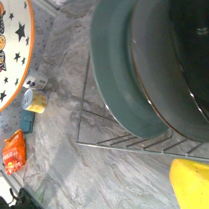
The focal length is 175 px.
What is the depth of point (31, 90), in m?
0.613
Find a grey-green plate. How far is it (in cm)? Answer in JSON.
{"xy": [162, 83], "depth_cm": 17.3}
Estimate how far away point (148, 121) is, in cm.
23.0
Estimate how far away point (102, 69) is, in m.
0.191
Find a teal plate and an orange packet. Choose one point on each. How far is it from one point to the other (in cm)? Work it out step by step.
Teal plate: pixel (117, 74), depth: about 19.7 cm
Orange packet: pixel (13, 151), depth: about 63.4 cm
Difference across the image: about 35.8 cm
Depth difference = 63.4 - 19.7 = 43.7 cm
Total distance = sqrt(difference across the image^2 + depth difference^2) = sqrt(35.8^2 + 43.7^2) = 56.5 cm
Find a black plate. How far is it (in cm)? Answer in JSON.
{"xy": [198, 52], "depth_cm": 14.1}
